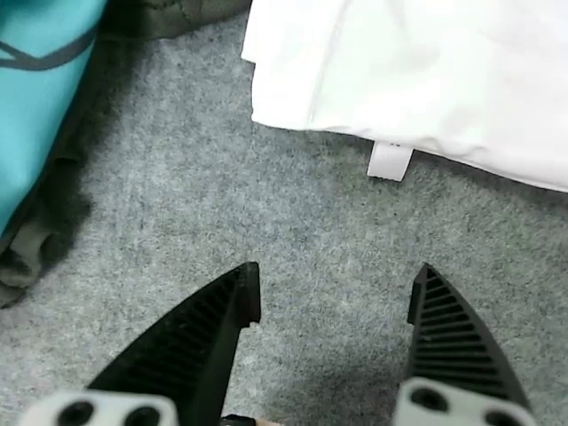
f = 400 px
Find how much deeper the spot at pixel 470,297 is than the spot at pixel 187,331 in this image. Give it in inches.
Along the optical axis, the spot at pixel 470,297 is offset behind the spot at pixel 187,331 by 3.4 inches.
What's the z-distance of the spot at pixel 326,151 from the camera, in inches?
Looking through the camera, the spot at pixel 326,151 is about 6.5 inches away.
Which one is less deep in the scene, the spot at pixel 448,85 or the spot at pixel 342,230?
Between the spot at pixel 448,85 and the spot at pixel 342,230, the lens is nearest to the spot at pixel 448,85.
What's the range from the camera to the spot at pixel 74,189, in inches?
Measured from the camera, the spot at pixel 74,189 is 6.8 inches away.
